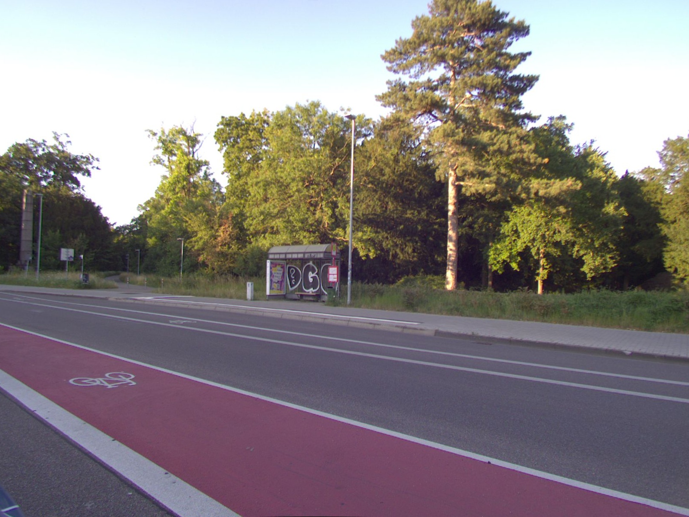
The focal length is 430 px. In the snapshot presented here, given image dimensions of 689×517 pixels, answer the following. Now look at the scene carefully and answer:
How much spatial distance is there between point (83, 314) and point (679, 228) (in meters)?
41.1

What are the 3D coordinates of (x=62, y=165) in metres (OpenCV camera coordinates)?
(-40.60, -13.05, 59.20)

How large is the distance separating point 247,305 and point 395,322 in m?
8.54

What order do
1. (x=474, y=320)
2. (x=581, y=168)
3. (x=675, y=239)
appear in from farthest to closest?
1. (x=581, y=168)
2. (x=675, y=239)
3. (x=474, y=320)

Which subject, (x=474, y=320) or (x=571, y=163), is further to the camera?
(x=571, y=163)

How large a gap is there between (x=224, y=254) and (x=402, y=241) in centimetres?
1865

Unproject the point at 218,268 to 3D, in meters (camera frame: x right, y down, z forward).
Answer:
(-11.06, 0.86, 37.06)

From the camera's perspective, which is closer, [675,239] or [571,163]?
[675,239]

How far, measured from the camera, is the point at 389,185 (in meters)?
51.1

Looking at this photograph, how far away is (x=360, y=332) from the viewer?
12294 millimetres

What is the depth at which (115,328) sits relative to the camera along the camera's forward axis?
11296mm

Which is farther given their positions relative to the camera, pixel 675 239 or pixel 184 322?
pixel 675 239

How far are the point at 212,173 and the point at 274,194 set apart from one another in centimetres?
3251

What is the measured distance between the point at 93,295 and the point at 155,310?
1331 cm

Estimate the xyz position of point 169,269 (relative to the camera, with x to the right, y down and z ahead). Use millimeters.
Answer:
(-21513, 1384, 51640)

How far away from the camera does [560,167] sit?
39766 millimetres

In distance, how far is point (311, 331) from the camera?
12.2 m

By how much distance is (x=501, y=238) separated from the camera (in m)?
42.7

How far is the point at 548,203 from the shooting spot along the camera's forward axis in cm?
3481

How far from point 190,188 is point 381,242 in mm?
26034

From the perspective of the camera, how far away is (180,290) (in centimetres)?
2800

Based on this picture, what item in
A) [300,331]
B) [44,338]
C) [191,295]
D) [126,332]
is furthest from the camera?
[191,295]

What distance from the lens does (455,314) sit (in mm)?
16723
